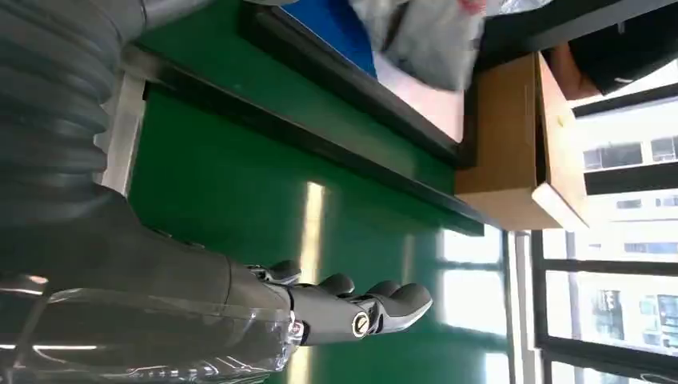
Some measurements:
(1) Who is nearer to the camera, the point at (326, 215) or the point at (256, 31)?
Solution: The point at (256, 31).
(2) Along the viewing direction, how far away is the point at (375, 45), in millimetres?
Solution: 307mm.
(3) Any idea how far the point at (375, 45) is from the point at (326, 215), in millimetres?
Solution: 170mm.
